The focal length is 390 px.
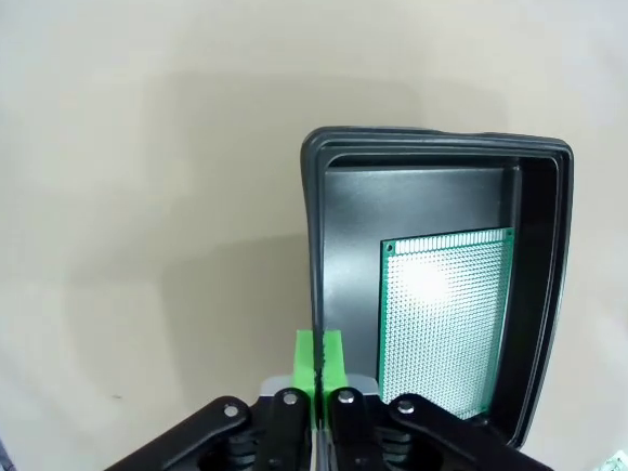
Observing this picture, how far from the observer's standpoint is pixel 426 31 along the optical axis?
206 millimetres

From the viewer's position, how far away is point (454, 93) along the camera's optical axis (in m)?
0.216

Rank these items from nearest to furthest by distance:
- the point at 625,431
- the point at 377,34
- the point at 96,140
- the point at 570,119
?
1. the point at 96,140
2. the point at 377,34
3. the point at 570,119
4. the point at 625,431

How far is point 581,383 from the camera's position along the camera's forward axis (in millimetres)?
300

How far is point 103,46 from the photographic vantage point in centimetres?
16.8

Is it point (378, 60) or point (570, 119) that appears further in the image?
point (570, 119)

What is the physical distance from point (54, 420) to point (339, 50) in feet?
0.940

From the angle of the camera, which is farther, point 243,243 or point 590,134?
point 590,134

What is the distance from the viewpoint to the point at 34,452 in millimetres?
192

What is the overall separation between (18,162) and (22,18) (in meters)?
0.085

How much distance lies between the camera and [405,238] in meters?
0.160

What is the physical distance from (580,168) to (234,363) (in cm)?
28.5

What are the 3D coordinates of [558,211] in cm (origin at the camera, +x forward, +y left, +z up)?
(15.5, -11.2, 1.1)

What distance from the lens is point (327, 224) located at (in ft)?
0.491

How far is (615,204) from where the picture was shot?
0.881 feet

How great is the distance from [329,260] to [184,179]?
0.295 feet

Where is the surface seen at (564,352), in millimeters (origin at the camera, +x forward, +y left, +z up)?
(281, -218, -102)

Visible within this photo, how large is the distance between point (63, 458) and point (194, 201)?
205mm

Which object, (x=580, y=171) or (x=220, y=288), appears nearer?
(x=220, y=288)

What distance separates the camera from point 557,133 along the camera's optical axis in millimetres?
240

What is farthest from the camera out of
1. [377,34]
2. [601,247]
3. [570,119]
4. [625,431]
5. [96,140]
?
[625,431]

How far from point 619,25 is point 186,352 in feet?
1.462

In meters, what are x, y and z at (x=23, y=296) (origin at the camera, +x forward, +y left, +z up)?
(0.178, 0.167, -0.035)
